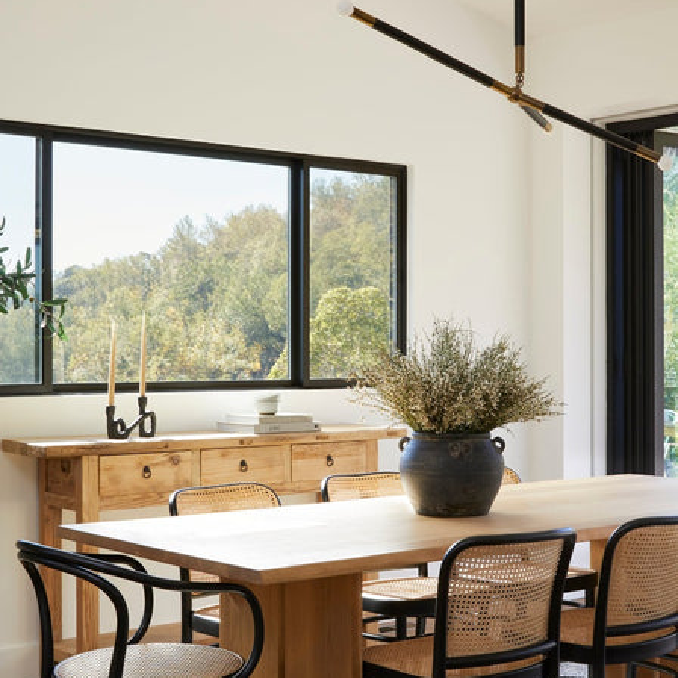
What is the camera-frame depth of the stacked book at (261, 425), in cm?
529.7
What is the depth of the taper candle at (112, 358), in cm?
512.1
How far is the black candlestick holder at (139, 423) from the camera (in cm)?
498.8
